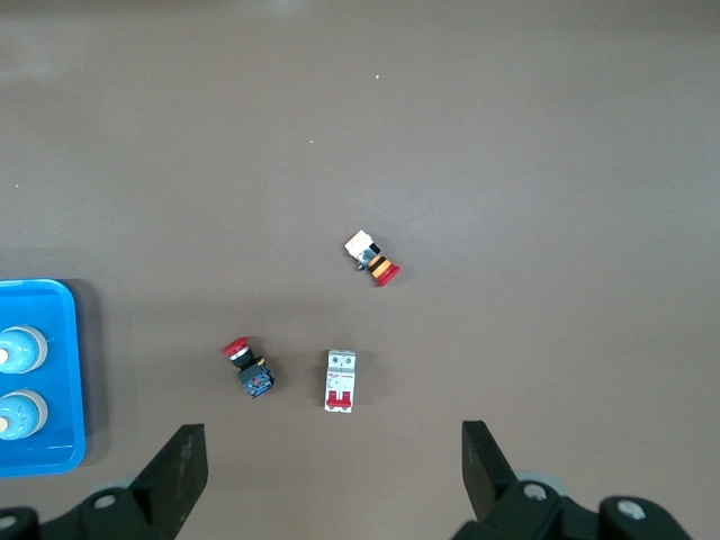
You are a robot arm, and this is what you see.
> Report the depth value at the spot at x=280, y=219. Use mm.
Looks like 600 mm.
> What distance is the bells at x=18, y=350 from the camera at? Use mm.
Its depth is about 553 mm.
> What's the distance to the spot at x=317, y=474 from the camera position? Use mm.
621 mm.
> depth from camera for the spot at x=279, y=488
Use mm.
The camera is 620 mm from the spot at x=279, y=488.
> Measure the straight-line distance from the bells at x=18, y=350 to the spot at x=280, y=219. Use mm.
Around 374 mm, point to point.
> From where this photo was taken, how far away is the spot at x=588, y=101? Use mm.
The depth is 606 mm.
> Report the depth value at the spot at x=185, y=231. Use mm.
Somewhere near 596 mm.
